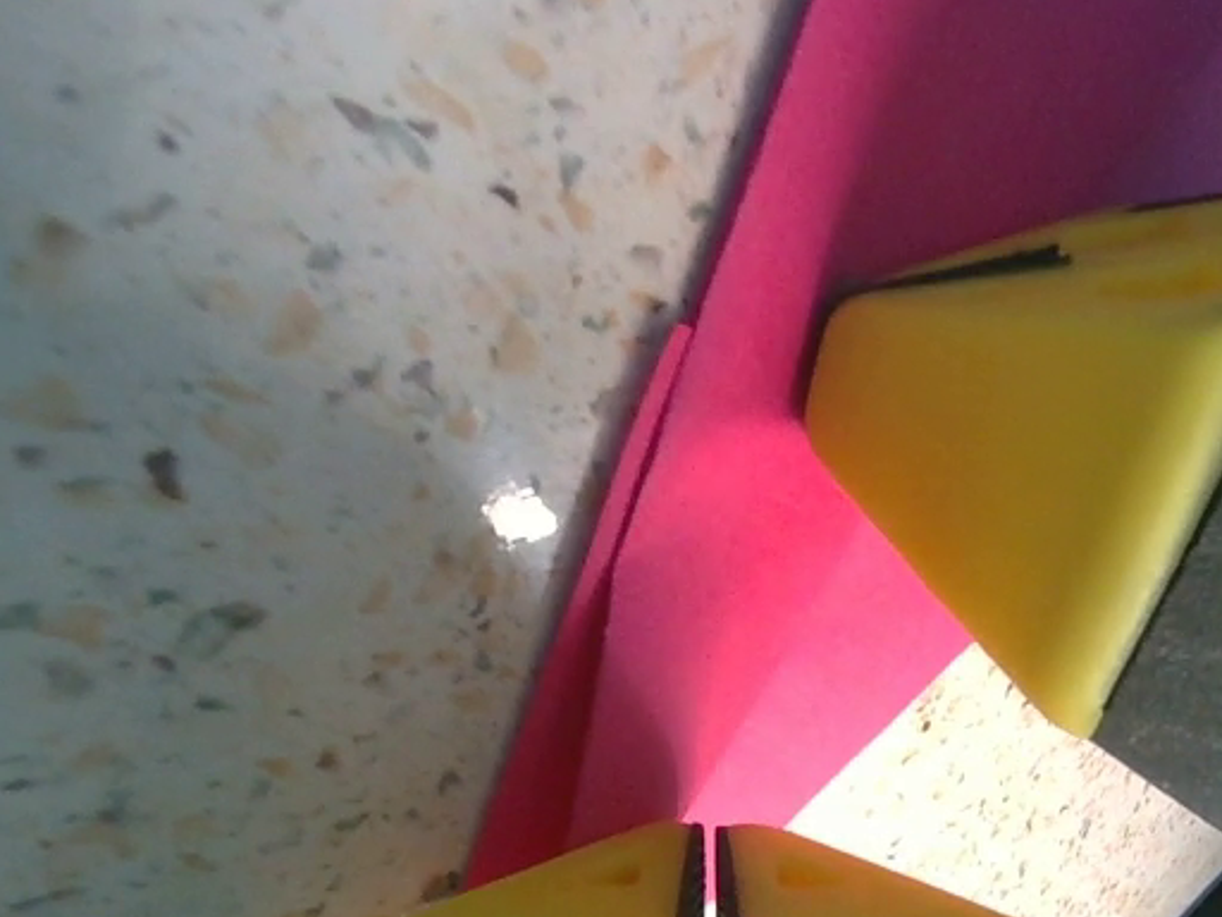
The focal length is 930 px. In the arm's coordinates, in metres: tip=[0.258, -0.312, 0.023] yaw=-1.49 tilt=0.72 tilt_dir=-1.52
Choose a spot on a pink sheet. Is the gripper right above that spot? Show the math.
Pink sheet: at (970, 99)
Where the gripper would land: (643, 807)
Gap right in the picture ~ 0.042 m
Gap up in the picture ~ 0.068 m
Picture right, in the arm's axes = (cos(yaw), sin(yaw)) = (cos(-1.49), sin(-1.49)) = (0.081, -0.997)
Picture up, in the arm's axes = (-sin(yaw), cos(yaw)) = (0.997, 0.081)
Move = gap right * picture right + gap up * picture up = 0.042 * (0.081, -0.997) + 0.068 * (0.997, 0.081) = (0.071, -0.036) m
Goal = tip + move = (0.258, -0.312) + (0.071, -0.036) = (0.329, -0.348) m
Distance to move = sqrt(0.071**2 + (-0.036)**2) = 0.080 m
Lined up (within 0.02 m)? 0.080 >= 0.02, so no
